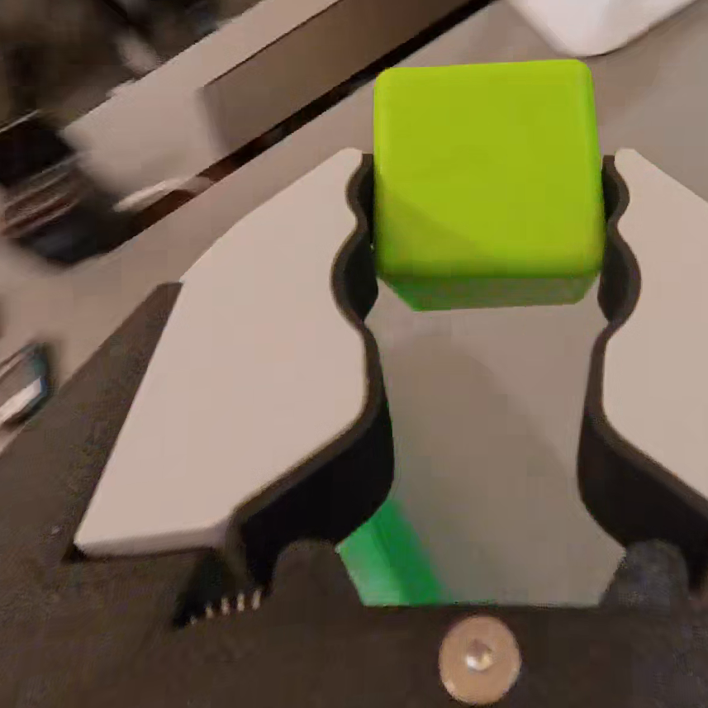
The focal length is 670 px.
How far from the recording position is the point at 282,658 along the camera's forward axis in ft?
0.19

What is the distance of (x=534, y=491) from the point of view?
0.34 meters

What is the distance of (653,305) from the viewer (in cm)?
8.3

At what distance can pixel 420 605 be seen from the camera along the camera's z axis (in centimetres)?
5.9

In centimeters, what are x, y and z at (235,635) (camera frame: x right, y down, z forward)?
(-0.8, 2.0, 6.0)

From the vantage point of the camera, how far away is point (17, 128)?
506 millimetres

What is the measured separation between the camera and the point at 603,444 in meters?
0.07

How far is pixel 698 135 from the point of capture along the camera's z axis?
34.8 cm

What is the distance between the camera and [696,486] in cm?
6.5

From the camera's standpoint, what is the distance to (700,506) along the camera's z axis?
0.06 metres
